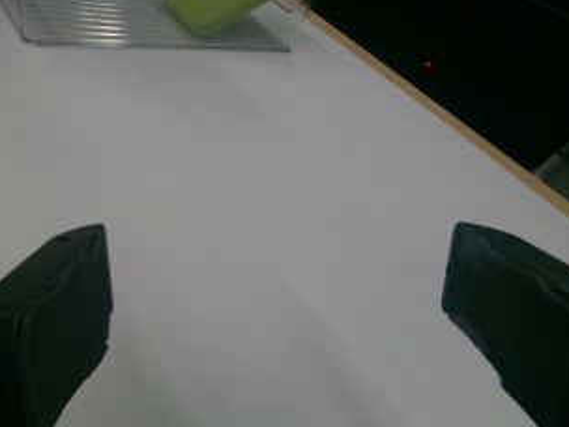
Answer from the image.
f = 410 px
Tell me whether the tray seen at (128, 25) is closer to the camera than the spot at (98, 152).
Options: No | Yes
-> No
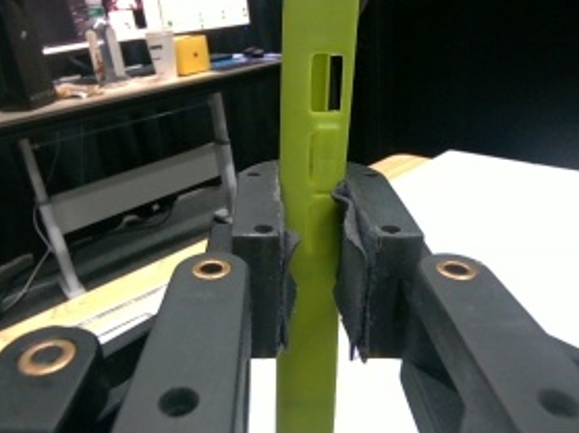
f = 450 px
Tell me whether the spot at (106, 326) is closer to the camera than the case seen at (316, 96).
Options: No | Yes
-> No
